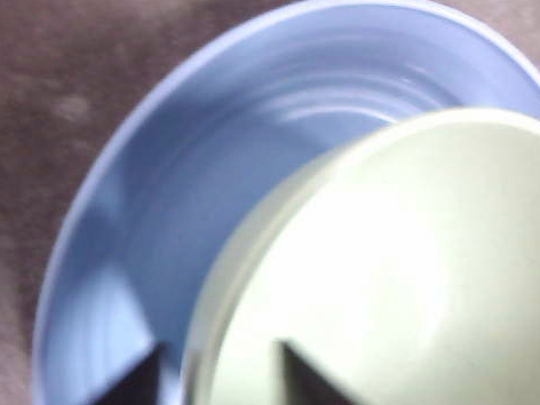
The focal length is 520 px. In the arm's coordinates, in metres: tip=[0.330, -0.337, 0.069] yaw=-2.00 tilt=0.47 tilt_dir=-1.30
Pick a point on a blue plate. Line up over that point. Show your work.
Blue plate: pixel (320, 70)
Where the gripper would land: (184, 323)
Offset right in the image: about 0.040 m
Offset up in the image: about 0.076 m
Image right, in the arm's axes = (cos(yaw), sin(yaw)) = (cos(-2.00), sin(-2.00)) = (-0.416, -0.909)
Image up, in the arm's axes = (-sin(yaw), cos(yaw)) = (0.909, -0.416)
Move = offset right * image right + offset up * image up = 0.040 * (-0.416, -0.909) + 0.076 * (0.909, -0.416) = (0.052, -0.068) m
New position = tip + move = (0.330, -0.337) + (0.052, -0.068) = (0.382, -0.405) m
Length of the move = sqrt(0.052^2 + (-0.068)^2) = 0.086 m
Lined up to begin with (within 0.02 m)? 0.086 >= 0.02, so no
